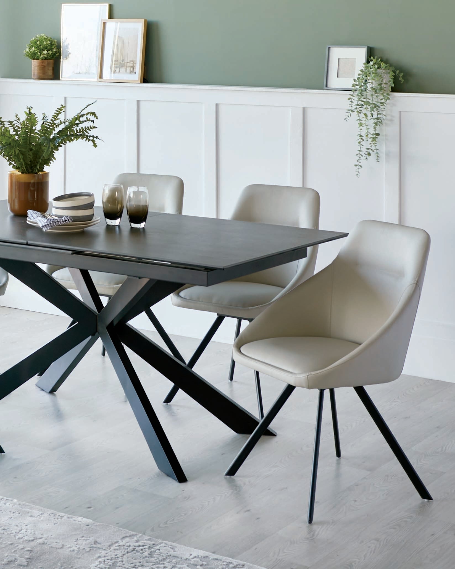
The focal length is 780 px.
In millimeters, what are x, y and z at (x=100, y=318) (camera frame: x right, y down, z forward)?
(-510, 138, 3133)

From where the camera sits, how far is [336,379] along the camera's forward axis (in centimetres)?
246

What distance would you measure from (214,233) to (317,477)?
1.00 m

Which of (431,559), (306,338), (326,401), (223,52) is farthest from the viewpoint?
(223,52)

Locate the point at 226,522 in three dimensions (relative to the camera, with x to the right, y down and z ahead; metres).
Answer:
(0.00, 0.77, 2.51)

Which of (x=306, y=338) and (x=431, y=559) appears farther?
(x=306, y=338)

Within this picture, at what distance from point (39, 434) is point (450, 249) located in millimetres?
2136

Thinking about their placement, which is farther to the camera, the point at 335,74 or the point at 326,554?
the point at 335,74

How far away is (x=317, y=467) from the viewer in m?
2.83

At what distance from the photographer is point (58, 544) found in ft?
7.69

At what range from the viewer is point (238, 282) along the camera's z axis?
3611mm

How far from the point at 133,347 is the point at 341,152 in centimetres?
168

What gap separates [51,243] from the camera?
272 cm

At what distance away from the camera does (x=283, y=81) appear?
4238mm

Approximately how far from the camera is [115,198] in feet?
9.80

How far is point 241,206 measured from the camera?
3.73 meters

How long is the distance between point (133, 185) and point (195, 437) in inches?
60.8

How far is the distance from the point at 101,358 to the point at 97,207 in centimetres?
97

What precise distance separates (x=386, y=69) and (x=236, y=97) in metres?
0.88

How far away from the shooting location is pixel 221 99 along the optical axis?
4355 millimetres

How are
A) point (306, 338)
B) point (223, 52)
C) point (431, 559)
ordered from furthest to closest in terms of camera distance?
point (223, 52) → point (306, 338) → point (431, 559)

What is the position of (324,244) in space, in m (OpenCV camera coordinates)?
(0.52, -0.22, 4.20)

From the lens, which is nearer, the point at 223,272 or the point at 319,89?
the point at 223,272
